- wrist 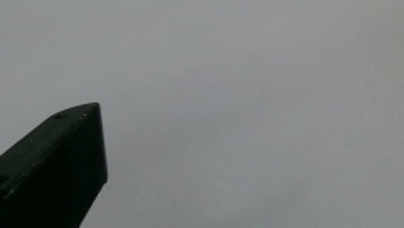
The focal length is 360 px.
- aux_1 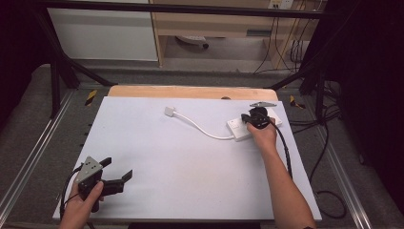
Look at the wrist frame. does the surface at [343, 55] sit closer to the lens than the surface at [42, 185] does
Nope.
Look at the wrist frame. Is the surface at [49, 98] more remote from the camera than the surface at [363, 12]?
Nope.
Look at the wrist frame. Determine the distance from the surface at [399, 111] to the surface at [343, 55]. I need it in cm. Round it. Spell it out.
Six centimetres.
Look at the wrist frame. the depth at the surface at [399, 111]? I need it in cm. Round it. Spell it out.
Twenty-one centimetres.
